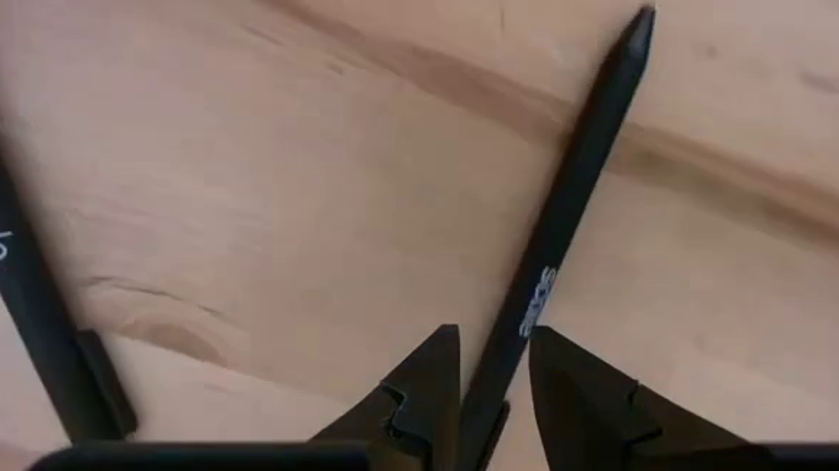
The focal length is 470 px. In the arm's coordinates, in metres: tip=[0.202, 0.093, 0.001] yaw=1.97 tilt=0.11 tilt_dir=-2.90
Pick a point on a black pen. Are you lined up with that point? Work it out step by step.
Black pen: at (485, 409)
Spot straight below the gripper: (496, 323)
Offset right in the picture ≈ -0.003 m
Offset up in the picture ≈ -0.025 m
Picture right, in the arm's axes = (cos(yaw), sin(yaw)) = (cos(1.97), sin(1.97)) = (-0.389, 0.921)
Picture up, in the arm's axes = (-sin(yaw), cos(yaw)) = (-0.921, -0.389)
Move = offset right × picture right + offset up × picture up = -0.003 × (-0.389, 0.921) + (-0.025) × (-0.921, -0.389) = (0.024, 0.007) m
New position = tip + move = (0.202, 0.093) + (0.024, 0.007) = (0.226, 0.100) m
Distance to move = √(0.024² + 0.007²) = 0.025 m
Lined up (within 0.02 m)? 0.025 ≥ 0.02, so no
